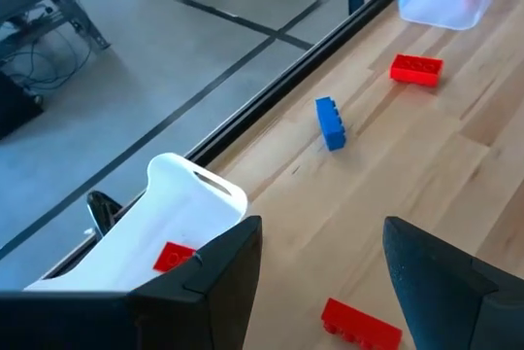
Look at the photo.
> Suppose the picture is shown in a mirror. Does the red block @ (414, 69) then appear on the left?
yes
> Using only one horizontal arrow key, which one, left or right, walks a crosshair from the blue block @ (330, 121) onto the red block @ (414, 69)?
right
